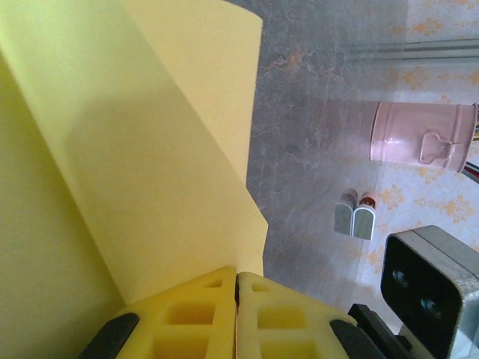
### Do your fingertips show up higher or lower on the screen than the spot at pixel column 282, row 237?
lower

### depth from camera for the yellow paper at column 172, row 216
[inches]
approximately 2.9 in

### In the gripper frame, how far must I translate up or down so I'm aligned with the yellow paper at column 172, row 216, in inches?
up by 1.2 in

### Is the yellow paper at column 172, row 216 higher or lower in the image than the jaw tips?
higher

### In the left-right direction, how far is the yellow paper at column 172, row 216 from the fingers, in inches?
left by 0.7 in

